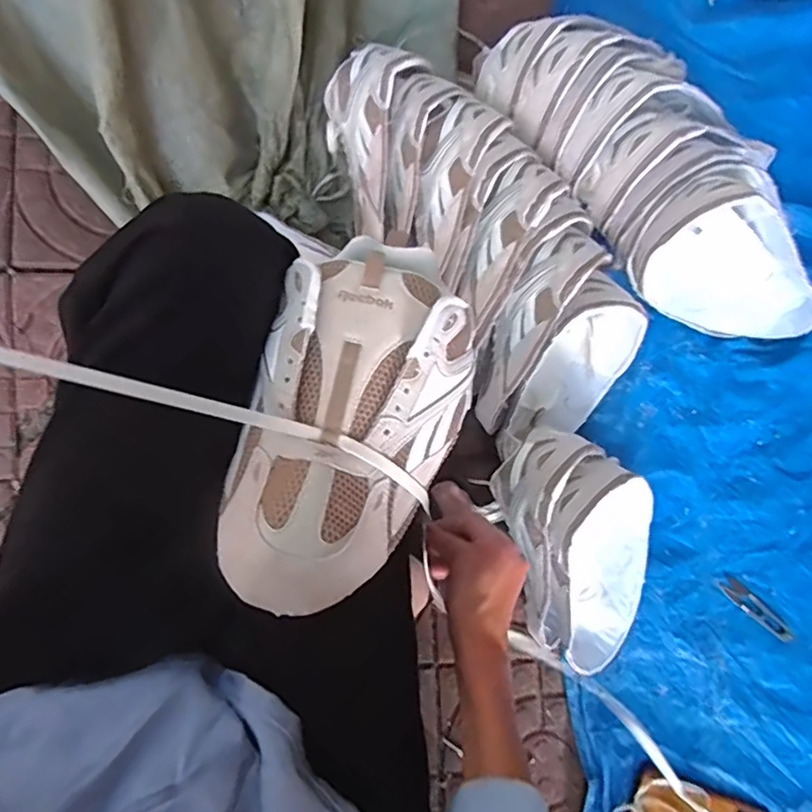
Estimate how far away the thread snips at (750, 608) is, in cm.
71.6
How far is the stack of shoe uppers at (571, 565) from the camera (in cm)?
65.7
